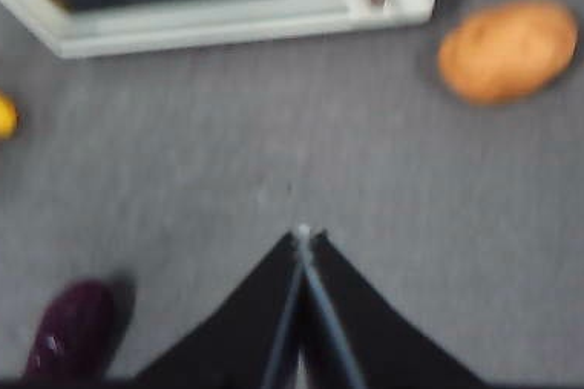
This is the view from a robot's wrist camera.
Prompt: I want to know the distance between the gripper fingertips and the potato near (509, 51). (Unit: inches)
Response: Around 13.8in to the potato near (509, 51).

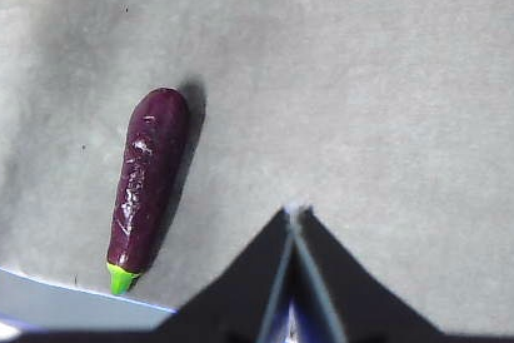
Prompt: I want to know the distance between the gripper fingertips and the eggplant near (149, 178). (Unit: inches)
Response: Around 12.9in to the eggplant near (149, 178).

